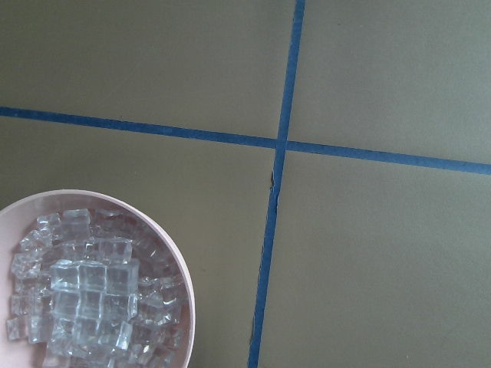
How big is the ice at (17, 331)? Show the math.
Actual span ≈ 2.0 cm
Opposite edges: (17, 317), (17, 339)
Span in pixels = 339 - 317 = 22 px
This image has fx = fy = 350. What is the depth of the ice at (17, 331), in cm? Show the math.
Distance from the camera = focal length * actual span / span in pixels = 350 * 2.0 / 22 = 31.8 cm
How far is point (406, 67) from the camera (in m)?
0.367
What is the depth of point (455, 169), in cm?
36.1
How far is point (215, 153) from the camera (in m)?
0.374
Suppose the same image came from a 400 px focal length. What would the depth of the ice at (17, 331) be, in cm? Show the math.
Distance from the camera = focal length * actual span / span in pixels = 400 * 2.0 / 22 = 36.4 cm
